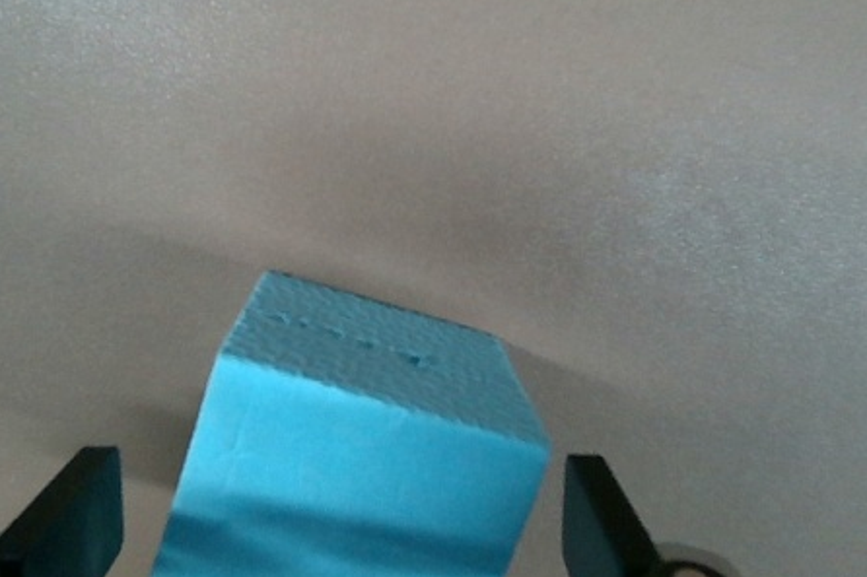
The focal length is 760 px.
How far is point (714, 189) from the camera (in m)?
0.182
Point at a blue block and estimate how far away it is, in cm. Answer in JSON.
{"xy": [370, 453], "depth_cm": 12.6}
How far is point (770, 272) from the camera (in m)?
0.186
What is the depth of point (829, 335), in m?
0.189
